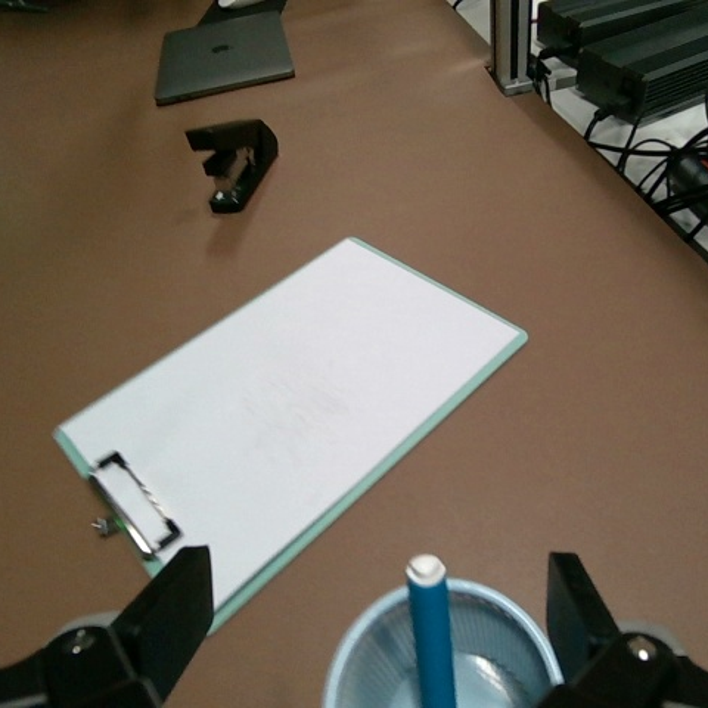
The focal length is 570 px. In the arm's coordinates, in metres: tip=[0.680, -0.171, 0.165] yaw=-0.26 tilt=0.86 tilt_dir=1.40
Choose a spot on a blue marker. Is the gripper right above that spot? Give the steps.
Blue marker: pixel (429, 642)
Going straight down, the gripper lands at: (415, 644)
Gap right in the picture ≈ 0.006 m
Gap up in the picture ≈ 0.001 m
Picture right, in the arm's axes = (cos(yaw), sin(yaw)) = (cos(-0.26), sin(-0.26)) = (0.966, -0.257)
Picture up, in the arm's axes = (-sin(yaw), cos(yaw)) = (0.257, 0.966)
Move = gap right × picture right + gap up × picture up = 0.006 × (0.966, -0.257) + 0.001 × (0.257, 0.966) = (0.006, -0.001) m
New position = tip + move = (0.680, -0.171) + (0.006, -0.001) = (0.686, -0.172) m
Distance to move = √(0.006² + (-0.001)²) = 0.006 m
Lined up (within 0.02 m)? 0.006 < 0.02, so yes
